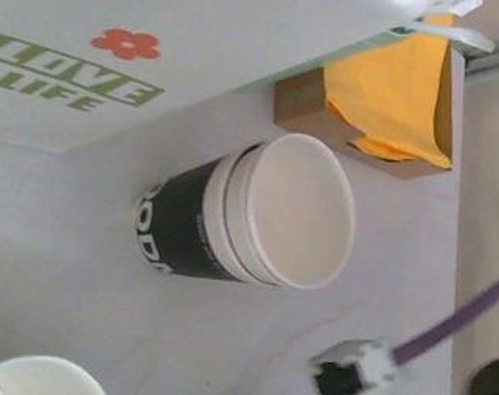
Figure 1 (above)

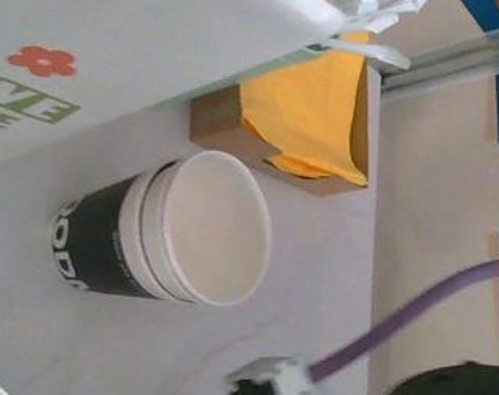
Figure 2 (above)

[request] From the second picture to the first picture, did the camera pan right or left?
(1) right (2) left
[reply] (2) left
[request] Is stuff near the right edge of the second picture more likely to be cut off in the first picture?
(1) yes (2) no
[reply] (1) yes
